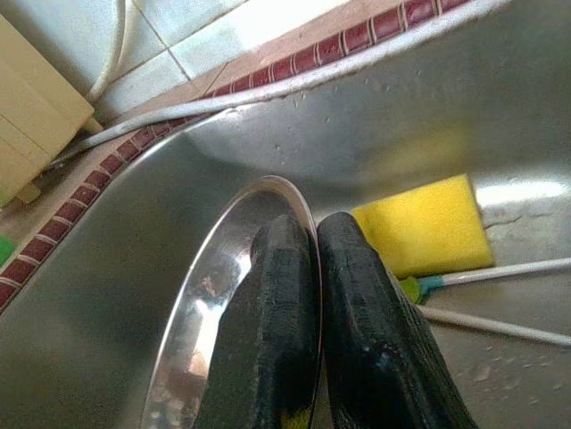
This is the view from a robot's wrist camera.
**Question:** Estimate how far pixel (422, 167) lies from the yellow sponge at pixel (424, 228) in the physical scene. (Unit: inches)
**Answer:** Around 1.7 inches, point to point.

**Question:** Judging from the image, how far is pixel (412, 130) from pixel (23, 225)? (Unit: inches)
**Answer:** Looks like 12.9 inches.

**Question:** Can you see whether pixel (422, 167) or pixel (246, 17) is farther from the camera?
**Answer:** Pixel (246, 17) sits farther back.

